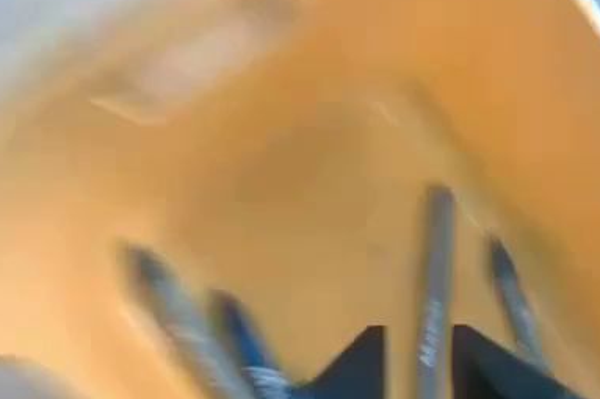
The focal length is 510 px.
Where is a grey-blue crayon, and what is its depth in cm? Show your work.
Position in the image: (176, 313)
Endpoints: (179, 348), (211, 325)
Apparent size = √((211 − 179)² + (348 − 325)²) = 39 px
Actual size ≈ 1.2 cm
Depth = focal length × actual size / apparent size = 510 × 1.2 / 39 = 15.7 cm
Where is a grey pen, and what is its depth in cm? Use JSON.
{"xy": [437, 194], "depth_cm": 18.7}
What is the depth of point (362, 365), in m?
0.084
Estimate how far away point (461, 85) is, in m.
0.176
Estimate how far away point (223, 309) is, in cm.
16.6
